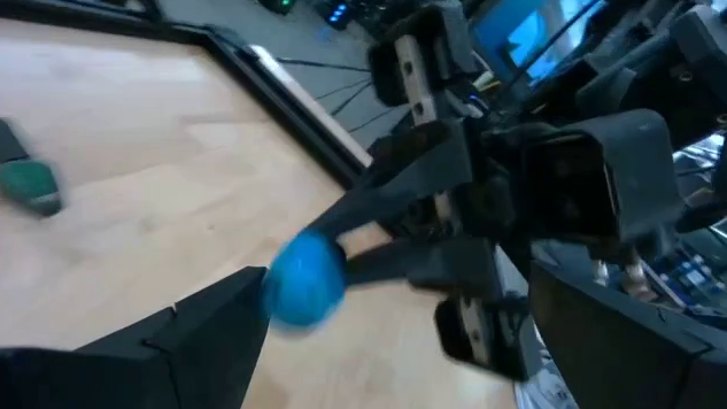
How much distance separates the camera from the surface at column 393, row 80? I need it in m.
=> Approximately 0.202 m
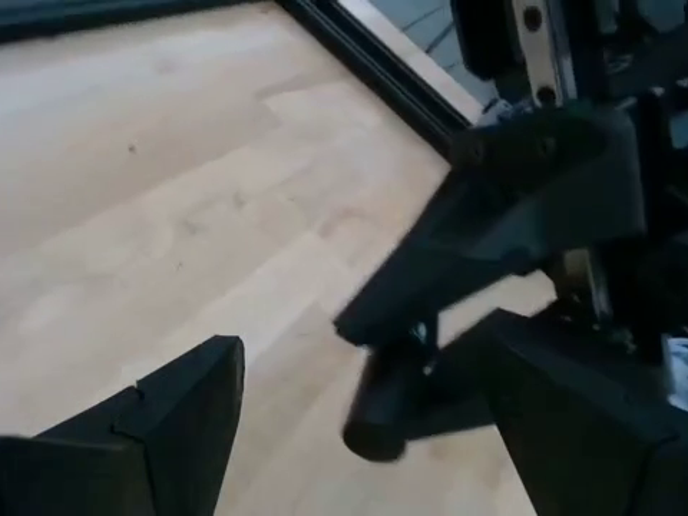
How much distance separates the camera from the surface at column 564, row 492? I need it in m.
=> Approximately 0.078 m
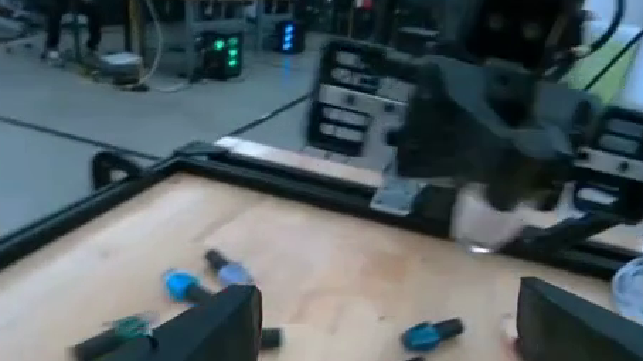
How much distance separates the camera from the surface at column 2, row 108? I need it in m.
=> Approximately 3.336 m
